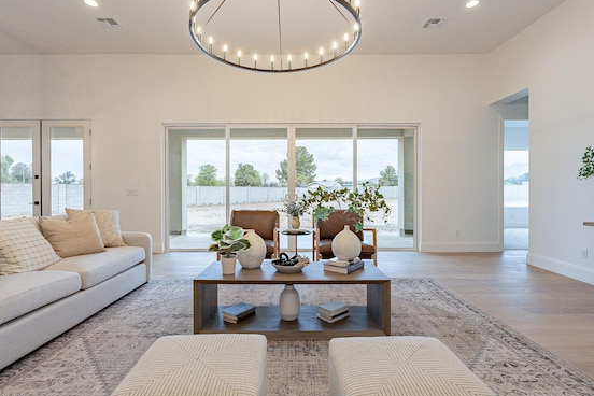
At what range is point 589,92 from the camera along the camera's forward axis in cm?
394

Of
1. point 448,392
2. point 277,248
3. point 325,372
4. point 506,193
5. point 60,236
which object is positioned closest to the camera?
point 448,392

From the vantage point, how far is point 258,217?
4.80 meters

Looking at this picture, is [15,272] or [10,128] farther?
[10,128]

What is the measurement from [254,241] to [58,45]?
17.1ft

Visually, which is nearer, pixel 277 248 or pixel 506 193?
pixel 277 248

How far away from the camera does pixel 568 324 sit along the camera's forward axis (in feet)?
8.98

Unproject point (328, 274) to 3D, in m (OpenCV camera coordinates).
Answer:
(0.23, 0.56, 2.50)

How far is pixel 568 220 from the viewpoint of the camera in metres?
4.27

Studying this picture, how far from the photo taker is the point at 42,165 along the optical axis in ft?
18.9

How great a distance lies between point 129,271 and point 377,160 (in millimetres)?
4343

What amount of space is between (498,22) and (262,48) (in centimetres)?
349

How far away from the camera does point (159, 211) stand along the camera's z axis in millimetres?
5813

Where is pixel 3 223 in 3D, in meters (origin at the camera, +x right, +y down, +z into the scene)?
(-2.34, 0.20, 2.66)

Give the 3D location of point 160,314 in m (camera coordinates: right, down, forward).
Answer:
(-1.17, 1.00, 2.90)

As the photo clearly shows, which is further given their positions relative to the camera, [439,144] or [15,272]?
[439,144]

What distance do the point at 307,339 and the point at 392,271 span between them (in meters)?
2.45

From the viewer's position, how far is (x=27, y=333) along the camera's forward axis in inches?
82.7

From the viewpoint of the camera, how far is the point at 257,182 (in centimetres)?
599

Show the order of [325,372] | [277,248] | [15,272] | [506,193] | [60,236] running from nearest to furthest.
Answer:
[325,372]
[15,272]
[60,236]
[277,248]
[506,193]

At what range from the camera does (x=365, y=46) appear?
550 centimetres

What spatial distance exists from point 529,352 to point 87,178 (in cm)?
640

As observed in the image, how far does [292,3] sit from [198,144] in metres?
2.89
